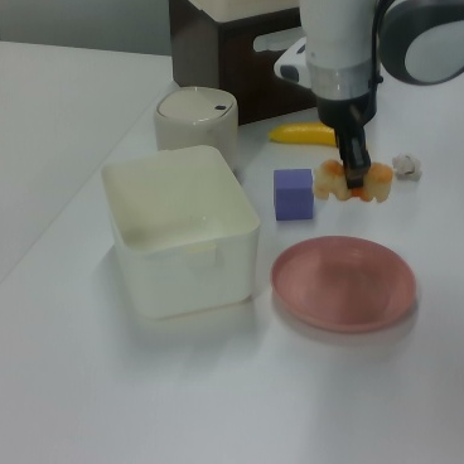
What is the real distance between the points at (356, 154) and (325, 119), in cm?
6.1
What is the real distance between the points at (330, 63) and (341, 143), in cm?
14.3
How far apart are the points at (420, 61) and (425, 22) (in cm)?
3.9
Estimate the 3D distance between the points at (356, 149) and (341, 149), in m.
0.034
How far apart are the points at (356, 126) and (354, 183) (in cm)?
11.7
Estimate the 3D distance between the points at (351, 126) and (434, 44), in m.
0.208
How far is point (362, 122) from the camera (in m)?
0.974
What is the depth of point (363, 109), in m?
0.961
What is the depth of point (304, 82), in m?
0.965
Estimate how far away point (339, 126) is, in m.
0.980
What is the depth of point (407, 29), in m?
0.785
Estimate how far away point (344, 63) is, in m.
0.901
